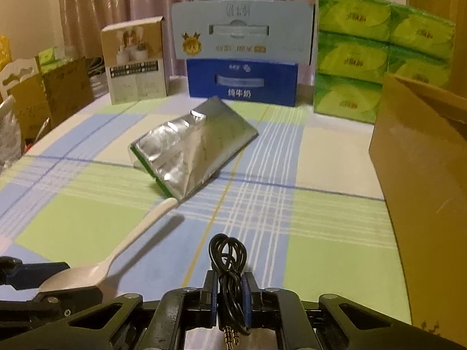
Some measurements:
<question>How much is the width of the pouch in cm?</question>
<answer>Looks like 8.1 cm.</answer>
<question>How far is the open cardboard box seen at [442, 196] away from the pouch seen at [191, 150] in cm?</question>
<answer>I'd say 24.7 cm.</answer>
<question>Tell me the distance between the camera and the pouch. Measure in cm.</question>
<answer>It's about 28.5 cm away.</answer>
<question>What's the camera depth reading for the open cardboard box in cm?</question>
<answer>The open cardboard box sits about 14.2 cm away.</answer>
